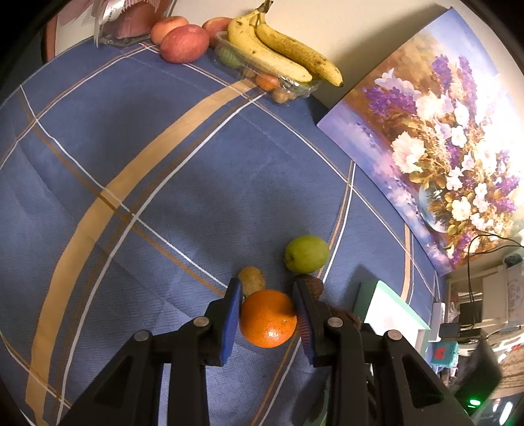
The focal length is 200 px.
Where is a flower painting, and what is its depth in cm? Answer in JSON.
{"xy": [392, 123], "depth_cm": 24.9}
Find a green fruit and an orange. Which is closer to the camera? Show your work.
Green fruit: pixel (306, 255), depth ≈ 18.5 cm
Orange: pixel (268, 317), depth ≈ 10.0 cm
Compare the depths: 10.0 < 18.5
Closer to the camera: orange
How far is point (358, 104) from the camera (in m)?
0.251
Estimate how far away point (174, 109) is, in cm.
18.9
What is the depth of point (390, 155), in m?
0.290
